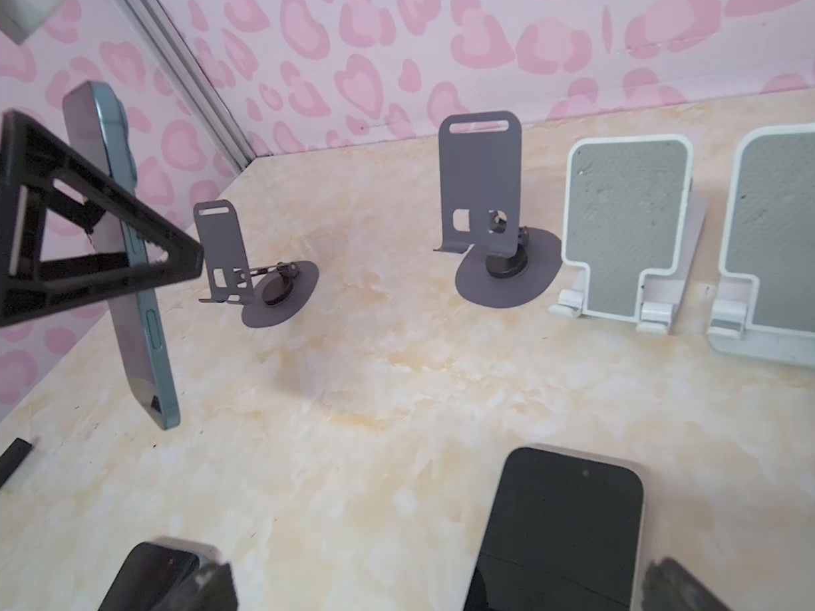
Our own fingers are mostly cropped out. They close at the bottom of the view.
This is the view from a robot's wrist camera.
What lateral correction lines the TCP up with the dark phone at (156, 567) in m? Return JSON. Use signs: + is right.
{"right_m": -0.177}
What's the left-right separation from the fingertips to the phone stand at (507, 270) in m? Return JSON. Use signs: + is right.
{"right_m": 0.054}
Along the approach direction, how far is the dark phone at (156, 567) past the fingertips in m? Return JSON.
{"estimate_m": 0.127}
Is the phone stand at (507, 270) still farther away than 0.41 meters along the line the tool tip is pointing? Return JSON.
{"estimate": false}
